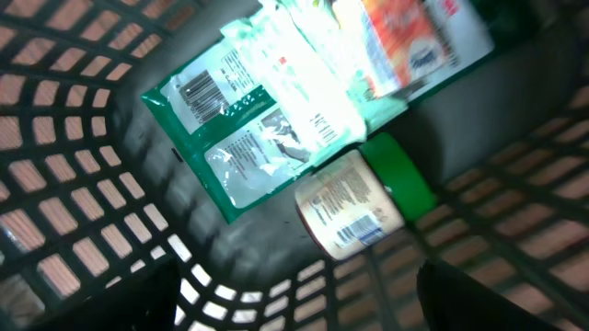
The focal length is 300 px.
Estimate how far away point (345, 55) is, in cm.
21.6
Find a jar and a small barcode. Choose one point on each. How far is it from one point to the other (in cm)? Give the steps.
Jar: pixel (366, 194), depth ≈ 20.2 cm
Small barcode: pixel (203, 97), depth ≈ 26.2 cm
Difference across the image ≈ 15.1 cm
Depth difference = 26.2 − 20.2 = 6.0 cm
Straight-line distance = √(difference across the image² + depth difference²) = √(15.1² + 6.0²) = 16.2 cm
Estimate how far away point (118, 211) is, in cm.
24.1
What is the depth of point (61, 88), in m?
0.22
